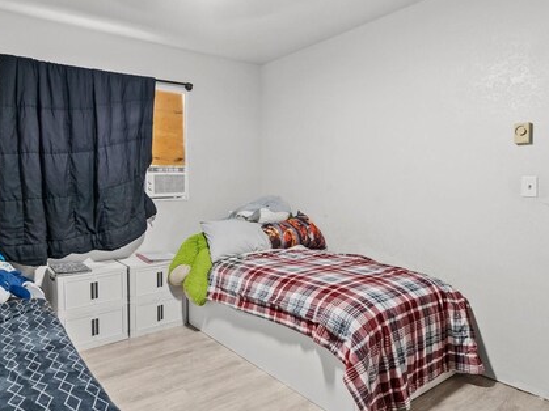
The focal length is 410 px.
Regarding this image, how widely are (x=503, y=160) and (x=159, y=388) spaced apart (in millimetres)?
2473

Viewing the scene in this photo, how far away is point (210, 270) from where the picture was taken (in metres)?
3.14

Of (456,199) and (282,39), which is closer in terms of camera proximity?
(456,199)

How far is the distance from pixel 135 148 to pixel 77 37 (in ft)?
3.24

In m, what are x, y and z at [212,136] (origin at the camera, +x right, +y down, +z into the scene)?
(-0.62, -0.69, 3.99)

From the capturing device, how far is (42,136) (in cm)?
289

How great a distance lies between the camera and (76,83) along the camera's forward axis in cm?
302

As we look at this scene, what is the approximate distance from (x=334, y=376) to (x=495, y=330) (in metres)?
1.13

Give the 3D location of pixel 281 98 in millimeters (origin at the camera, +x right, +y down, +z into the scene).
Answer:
(55, -1092, 4141)

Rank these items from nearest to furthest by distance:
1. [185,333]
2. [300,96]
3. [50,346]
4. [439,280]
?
[50,346], [439,280], [185,333], [300,96]

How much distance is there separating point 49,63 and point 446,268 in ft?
10.5

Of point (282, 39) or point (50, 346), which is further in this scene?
point (282, 39)

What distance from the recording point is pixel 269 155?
4.32 metres

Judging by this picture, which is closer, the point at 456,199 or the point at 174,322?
the point at 456,199

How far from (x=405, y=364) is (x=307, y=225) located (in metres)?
1.64

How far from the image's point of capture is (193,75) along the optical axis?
3.81 meters

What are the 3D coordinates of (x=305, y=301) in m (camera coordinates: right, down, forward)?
(0.17, 0.54, 2.38)

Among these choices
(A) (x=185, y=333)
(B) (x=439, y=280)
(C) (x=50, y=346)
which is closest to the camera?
(C) (x=50, y=346)

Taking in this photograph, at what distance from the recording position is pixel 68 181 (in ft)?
9.93

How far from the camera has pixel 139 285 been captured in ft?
10.4

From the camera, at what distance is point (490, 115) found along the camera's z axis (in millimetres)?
2618

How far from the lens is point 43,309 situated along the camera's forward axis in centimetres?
218

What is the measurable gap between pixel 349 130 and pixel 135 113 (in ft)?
5.96
